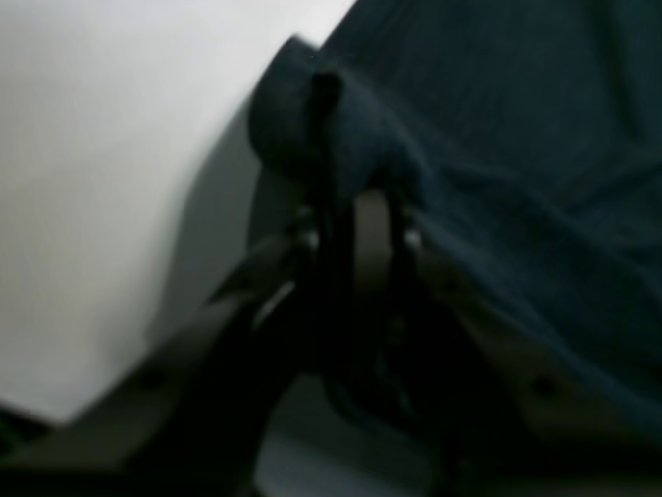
- How far from the camera would you say the point at (585, 154) is? Roughly is fine. Spell it out.
- twenty centimetres
- Could you estimate how far point (121, 170) is from the camera? Roughly is fine. Spell it out.
- fifteen centimetres
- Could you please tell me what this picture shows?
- A dim, blurry close-up shows dark blue fabric on a pale surface, with dark gripper-like shapes in front of it.
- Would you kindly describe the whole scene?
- Dark blue cloth covers much of the right side, with a raised fold near the middle, and a pale surface lies to the left. Blurry, dark shapes that look like part of a gripper reach up from the bottom. The lighting is dim, and the lower part of the view is mostly in shadow.
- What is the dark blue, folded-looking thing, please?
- A piece of fabric
- Is point (508, 212) out past 11 centimetres from the camera?
- yes
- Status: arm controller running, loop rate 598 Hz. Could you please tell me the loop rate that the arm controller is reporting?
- The arm controller reports a loop rate of 598 Hz.
- More than 30 centimetres between the camera and point (492, 70)?
- no
